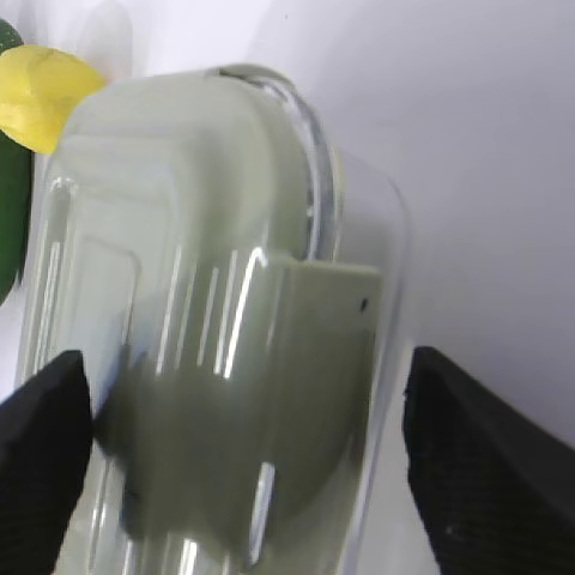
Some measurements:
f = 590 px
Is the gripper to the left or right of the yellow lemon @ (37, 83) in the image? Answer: right
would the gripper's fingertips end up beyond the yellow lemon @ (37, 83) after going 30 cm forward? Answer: yes
